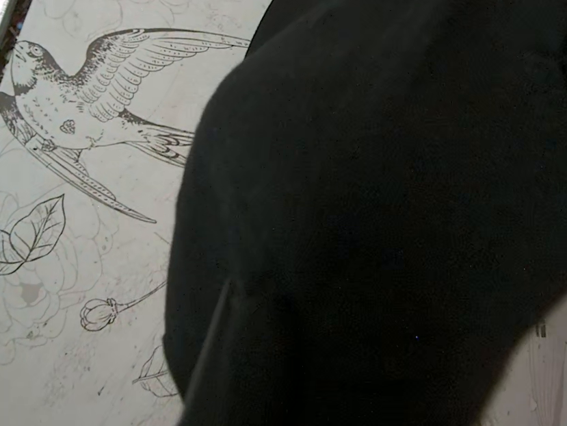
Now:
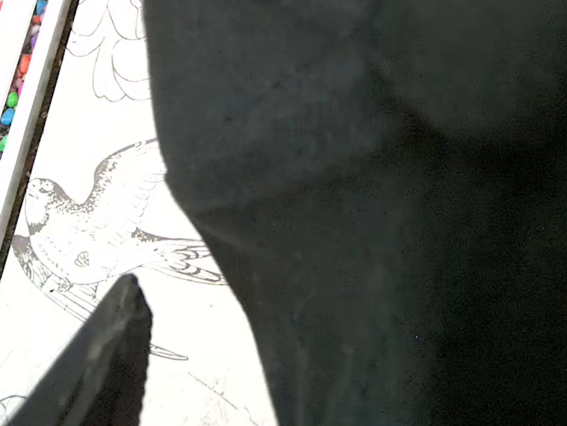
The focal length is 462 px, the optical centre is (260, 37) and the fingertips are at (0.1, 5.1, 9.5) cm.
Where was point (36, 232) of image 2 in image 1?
[22, 93]
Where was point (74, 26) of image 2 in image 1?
out of view
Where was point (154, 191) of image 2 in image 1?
[146, 79]
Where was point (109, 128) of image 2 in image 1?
[107, 8]
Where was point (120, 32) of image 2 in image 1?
out of view
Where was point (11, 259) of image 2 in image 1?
out of view
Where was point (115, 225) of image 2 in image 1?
[103, 102]
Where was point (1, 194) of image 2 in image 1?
out of view
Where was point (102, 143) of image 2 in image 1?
[98, 22]
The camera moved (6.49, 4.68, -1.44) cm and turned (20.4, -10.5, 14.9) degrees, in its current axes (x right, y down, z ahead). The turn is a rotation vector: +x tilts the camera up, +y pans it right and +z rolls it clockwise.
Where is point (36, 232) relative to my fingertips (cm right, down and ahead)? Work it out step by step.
In image 1: (22, 93)
Lens distortion: small
With the camera's turn undone = (22, 93) rotated by (-20.4, 10.5, -14.9) degrees = (142, 318)
Disparity in x = 142 − 36 = 106 px
Pixels from centre = 142 − 260 = -118 px
Depth = (focal length × move right − pixels from centre × move ahead) / disparity = (462 × 6.49 − (-118) × (-1.44)) / 106 = (2998.38 − 169.92) / 106 = 2828.46 / 106 = 26.7 cm
Right of the camera ≈ -13.0 cm
Down from the camera ≈ 10.5 cm
Offset = (right, down, depth) − fingertips = (-13.0, 10.5, 26.7) − (0.1, 5.1, 9.5) = (-13.1, 5.4, 17.2) cm
Is that point where the fingertips would close? no
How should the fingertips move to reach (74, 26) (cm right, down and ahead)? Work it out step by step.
In image 1: out of view, so can't triangulate
Depth ≈ 31.0 cm
Right of the camera = (x − centre x) × depth / focal length = (74 − 260) × 31.0 / 462 = -12.5 cm
Down from the camera = (y − centre y) × depth / focal length = (26 − 37) × 31.0 / 462 = -0.7 cm
Offset = (right, down, depth) − fingertips = (-12.5, -0.7, 31.0) − (0.1, 5.1, 9.5) = (-12.6, -5.8, 21.5) cm
Is that point where the fingertips would close? no
